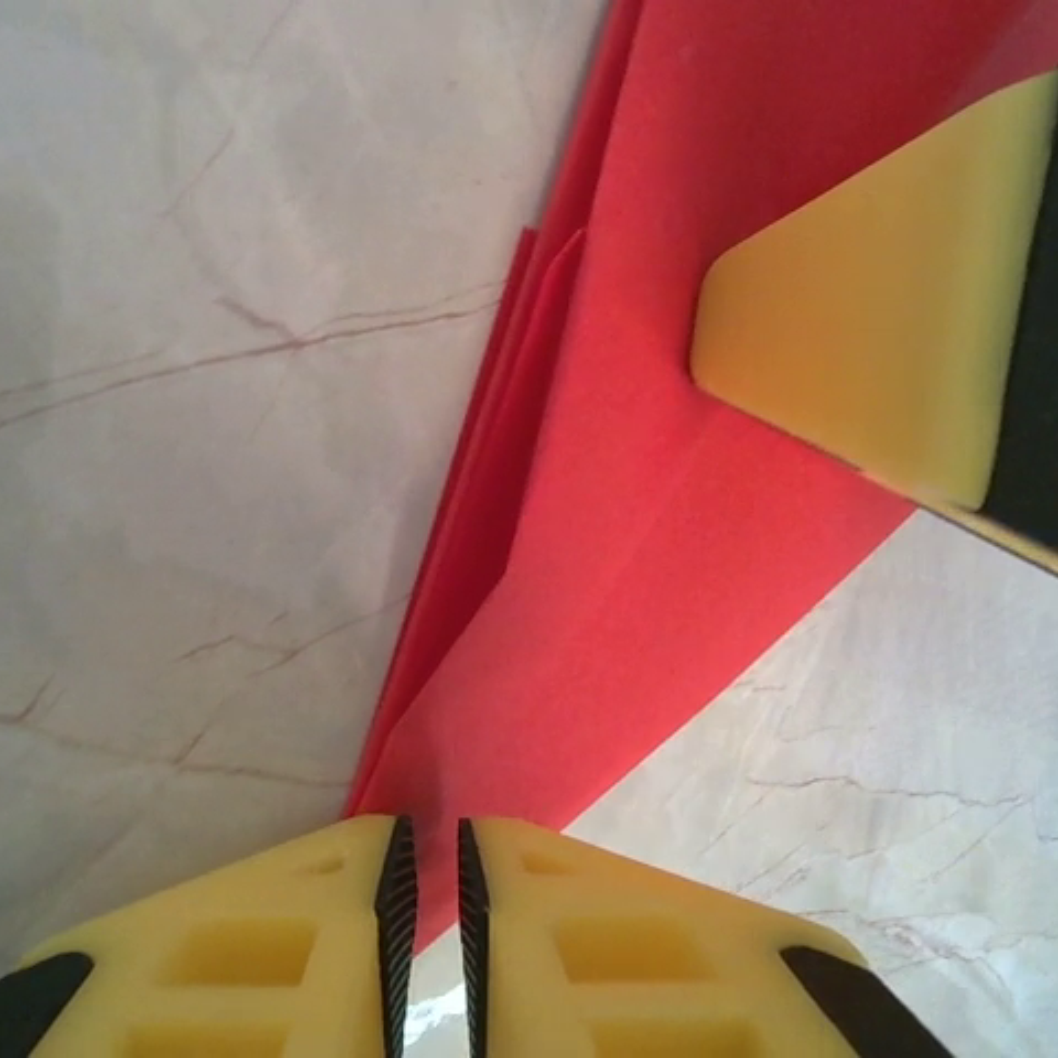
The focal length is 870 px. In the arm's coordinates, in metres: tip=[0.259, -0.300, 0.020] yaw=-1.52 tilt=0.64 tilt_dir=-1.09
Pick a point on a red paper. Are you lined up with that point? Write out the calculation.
Red paper: at (679, 505)
Spot straight below the gripper: (414, 845)
Offset right in the picture ≈ 0.038 m
Offset up in the picture ≈ 0.034 m
Picture right, in the arm's axes = (cos(yaw), sin(yaw)) = (cos(-1.52), sin(-1.52)) = (0.051, -0.999)
Picture up, in the arm's axes = (-sin(yaw), cos(yaw)) = (0.999, 0.051)
Move = offset right × picture right + offset up × picture up = 0.038 × (0.051, -0.999) + 0.034 × (0.999, 0.051) = (0.036, -0.036) m
New position = tip + move = (0.259, -0.300) + (0.036, -0.036) = (0.295, -0.336) m
Distance to move = √(0.036² + (-0.036)²) = 0.051 m
Lined up (within 0.02 m)? 0.051 ≥ 0.02, so no
